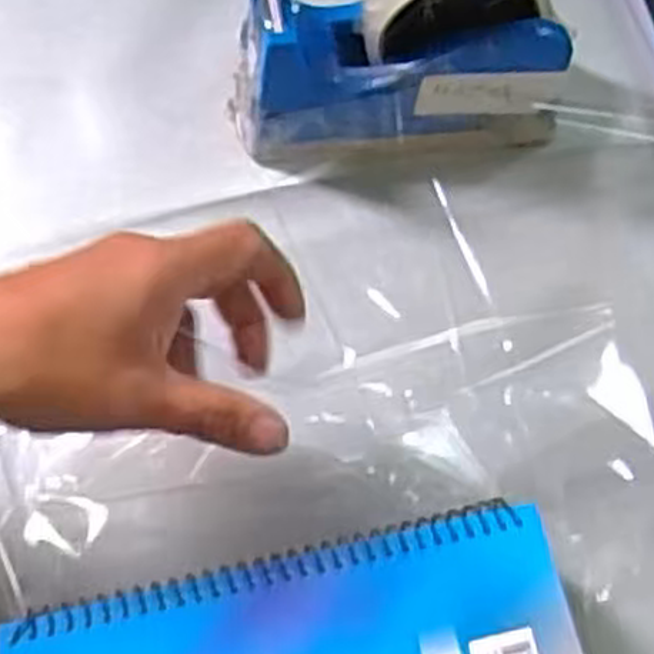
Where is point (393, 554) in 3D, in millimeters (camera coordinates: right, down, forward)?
(24, 81, 397)

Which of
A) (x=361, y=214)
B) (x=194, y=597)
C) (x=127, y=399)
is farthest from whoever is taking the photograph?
(x=361, y=214)

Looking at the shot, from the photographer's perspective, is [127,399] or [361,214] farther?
[361,214]

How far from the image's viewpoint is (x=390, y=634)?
1.271ft

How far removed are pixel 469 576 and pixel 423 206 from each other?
0.195 meters

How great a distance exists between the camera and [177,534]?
1.500ft

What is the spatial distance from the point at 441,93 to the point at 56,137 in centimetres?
19.6

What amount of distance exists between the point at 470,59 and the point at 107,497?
9.94 inches

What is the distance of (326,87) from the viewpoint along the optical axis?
49.1 cm

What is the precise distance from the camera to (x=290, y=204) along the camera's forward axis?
518 millimetres

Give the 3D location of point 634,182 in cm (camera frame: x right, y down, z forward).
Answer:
(16.0, -7.5, 53.3)

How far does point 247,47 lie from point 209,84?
48 millimetres

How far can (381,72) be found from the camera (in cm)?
48.4

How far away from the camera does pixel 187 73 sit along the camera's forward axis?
542 millimetres

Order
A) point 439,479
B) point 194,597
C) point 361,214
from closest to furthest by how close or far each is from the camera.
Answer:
point 194,597
point 439,479
point 361,214

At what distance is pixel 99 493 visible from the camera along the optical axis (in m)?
0.455

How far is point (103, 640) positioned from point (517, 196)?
0.932 ft

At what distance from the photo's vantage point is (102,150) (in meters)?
0.520

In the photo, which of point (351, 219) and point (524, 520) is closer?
point (524, 520)

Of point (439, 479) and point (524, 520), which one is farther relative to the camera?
point (439, 479)

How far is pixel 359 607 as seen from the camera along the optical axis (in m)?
0.390

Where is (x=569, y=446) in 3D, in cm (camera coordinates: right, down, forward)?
(10.8, 5.2, 47.6)
